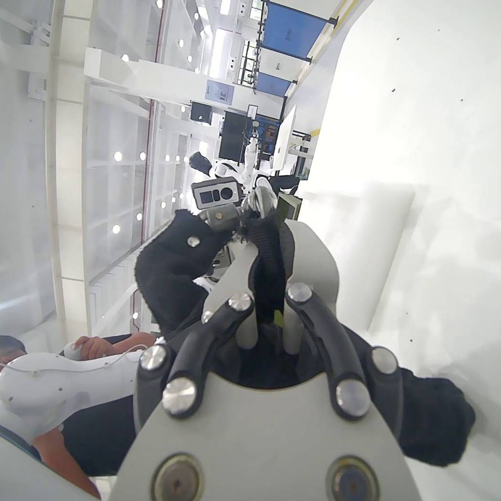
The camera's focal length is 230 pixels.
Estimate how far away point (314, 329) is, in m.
0.076
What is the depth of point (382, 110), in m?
0.291
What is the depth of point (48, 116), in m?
3.612
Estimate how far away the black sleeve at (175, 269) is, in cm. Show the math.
Actual span ~ 5.4 cm
Edge pixels: (156, 320), (196, 216)
Apparent span = sqrt((196 - 156)**2 + (320 - 216)**2) = 111 px
Distance = focal length * actual span / apparent span = 230 * 5.4 / 111 = 11.2 cm
